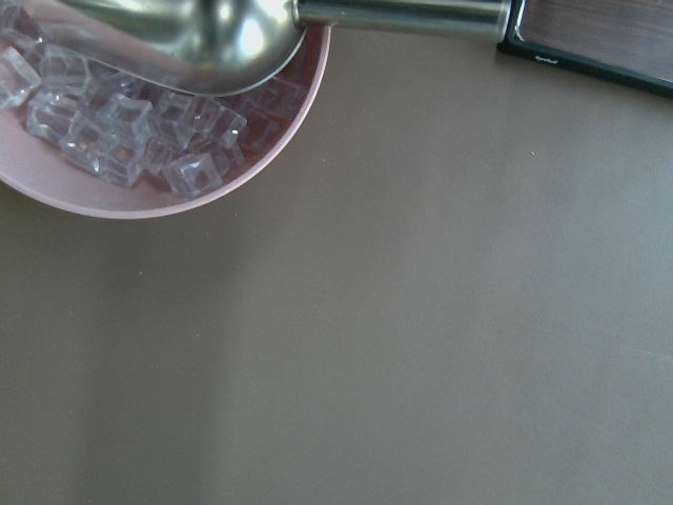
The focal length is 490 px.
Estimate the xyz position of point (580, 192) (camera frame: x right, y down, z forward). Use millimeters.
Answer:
(180, -43, 356)

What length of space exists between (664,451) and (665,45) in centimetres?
30.5

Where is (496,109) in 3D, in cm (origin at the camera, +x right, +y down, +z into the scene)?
(11.5, -10.1, 34.9)

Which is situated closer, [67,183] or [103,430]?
[67,183]

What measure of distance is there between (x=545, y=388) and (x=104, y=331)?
32.1cm

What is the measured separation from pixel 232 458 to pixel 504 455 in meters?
0.200

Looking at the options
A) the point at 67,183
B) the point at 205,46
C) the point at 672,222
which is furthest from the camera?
the point at 672,222

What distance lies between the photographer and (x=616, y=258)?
14.21 inches

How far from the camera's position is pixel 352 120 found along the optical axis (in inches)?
13.46

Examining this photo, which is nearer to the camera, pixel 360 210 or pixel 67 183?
pixel 67 183

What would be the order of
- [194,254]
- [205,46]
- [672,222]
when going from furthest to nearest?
[672,222] > [194,254] > [205,46]

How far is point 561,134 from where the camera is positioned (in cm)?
35.3

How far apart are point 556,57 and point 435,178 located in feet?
0.401

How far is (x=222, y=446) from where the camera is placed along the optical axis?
345 mm

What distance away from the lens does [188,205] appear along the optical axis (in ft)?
0.930

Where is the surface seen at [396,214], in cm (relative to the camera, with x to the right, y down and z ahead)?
(4.3, -2.6, 34.7)

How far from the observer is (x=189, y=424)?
1.125 feet

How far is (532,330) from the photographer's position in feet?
1.176

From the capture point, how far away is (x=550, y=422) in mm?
363

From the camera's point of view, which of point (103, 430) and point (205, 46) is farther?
point (103, 430)

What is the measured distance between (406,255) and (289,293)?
0.088 metres

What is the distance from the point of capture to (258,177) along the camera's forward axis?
339 mm

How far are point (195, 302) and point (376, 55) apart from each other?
0.215m
